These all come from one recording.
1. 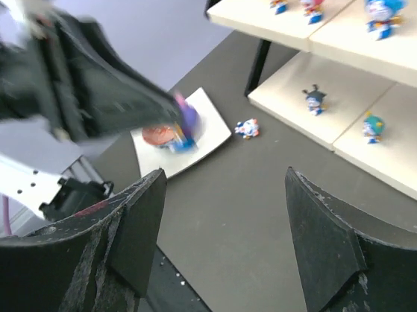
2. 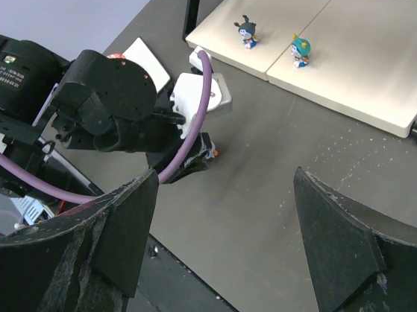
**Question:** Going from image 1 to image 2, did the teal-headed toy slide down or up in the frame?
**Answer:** up

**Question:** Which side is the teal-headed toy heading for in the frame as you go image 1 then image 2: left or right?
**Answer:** left

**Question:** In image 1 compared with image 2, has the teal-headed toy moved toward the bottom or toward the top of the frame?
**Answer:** toward the bottom

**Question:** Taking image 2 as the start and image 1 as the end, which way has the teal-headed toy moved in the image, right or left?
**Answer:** right

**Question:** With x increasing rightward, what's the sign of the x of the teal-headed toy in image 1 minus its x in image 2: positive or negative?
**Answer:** positive

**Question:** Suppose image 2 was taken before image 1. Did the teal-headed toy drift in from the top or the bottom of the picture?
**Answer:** the top

